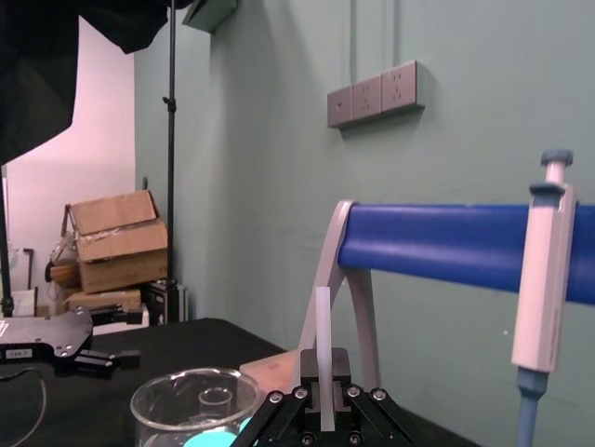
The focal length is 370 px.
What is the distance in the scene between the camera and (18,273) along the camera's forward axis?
218.8 cm

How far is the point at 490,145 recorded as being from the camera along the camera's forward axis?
661 mm

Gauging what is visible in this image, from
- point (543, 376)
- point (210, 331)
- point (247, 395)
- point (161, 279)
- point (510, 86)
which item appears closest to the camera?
point (543, 376)

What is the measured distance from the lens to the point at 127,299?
66.17 inches

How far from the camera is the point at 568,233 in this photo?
0.234 m

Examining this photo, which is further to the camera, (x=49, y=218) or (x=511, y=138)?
(x=49, y=218)

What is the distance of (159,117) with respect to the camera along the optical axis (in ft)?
7.092

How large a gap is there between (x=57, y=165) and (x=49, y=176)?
0.273 ft

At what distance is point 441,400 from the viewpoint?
74.1 centimetres

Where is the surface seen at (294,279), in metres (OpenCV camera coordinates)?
(-0.021, 0.156, 1.136)

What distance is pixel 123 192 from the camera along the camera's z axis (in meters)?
2.538

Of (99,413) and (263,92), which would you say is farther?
(263,92)

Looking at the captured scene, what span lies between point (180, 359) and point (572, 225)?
597mm

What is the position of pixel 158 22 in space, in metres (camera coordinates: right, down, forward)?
(-0.473, -0.684, 1.202)

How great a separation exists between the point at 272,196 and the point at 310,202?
0.661 feet

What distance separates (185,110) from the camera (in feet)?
5.898

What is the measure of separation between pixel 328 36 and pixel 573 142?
670 millimetres
